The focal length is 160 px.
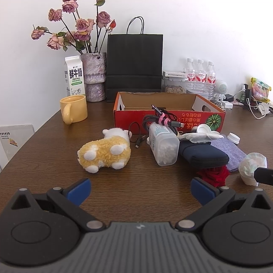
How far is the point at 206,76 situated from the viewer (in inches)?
29.43

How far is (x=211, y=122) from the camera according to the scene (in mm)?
430

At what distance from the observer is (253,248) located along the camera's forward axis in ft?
0.110

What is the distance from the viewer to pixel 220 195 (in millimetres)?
80

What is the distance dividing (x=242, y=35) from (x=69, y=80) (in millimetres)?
1012

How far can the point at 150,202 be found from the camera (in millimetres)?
235

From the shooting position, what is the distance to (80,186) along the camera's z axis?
0.113 meters

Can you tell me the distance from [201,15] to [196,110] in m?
0.575

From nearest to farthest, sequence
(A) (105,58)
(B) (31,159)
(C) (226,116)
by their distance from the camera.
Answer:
(B) (31,159), (C) (226,116), (A) (105,58)

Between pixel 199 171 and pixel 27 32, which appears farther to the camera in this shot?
pixel 27 32

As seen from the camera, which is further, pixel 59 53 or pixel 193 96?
pixel 59 53

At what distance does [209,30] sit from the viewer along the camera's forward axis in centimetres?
65.9

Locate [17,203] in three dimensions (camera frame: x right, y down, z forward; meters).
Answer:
(-0.070, 0.038, 0.066)

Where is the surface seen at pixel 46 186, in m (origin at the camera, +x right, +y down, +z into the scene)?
(-0.174, 0.095, 0.254)

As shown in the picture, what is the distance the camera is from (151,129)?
0.340m

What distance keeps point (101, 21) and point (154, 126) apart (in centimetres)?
50.8

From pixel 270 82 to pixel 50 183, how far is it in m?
1.329
